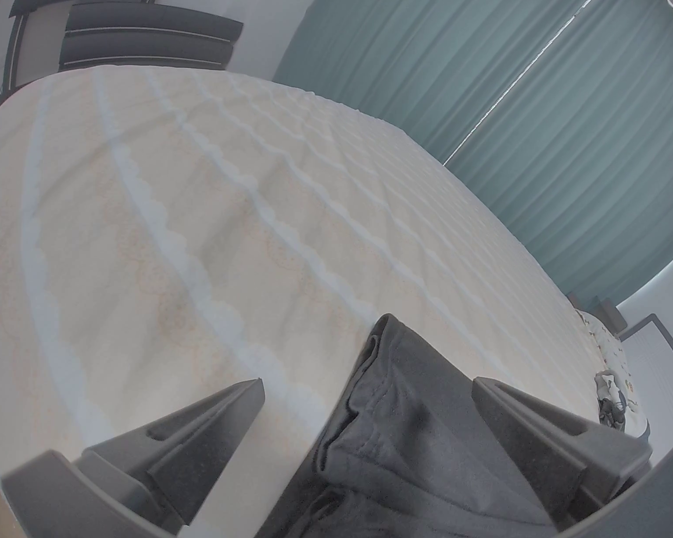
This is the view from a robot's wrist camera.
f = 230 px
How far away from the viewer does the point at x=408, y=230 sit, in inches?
That's 10.9 in.

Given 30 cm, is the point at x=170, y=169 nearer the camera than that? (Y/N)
Y

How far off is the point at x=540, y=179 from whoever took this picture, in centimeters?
About 98.4 cm from the camera.

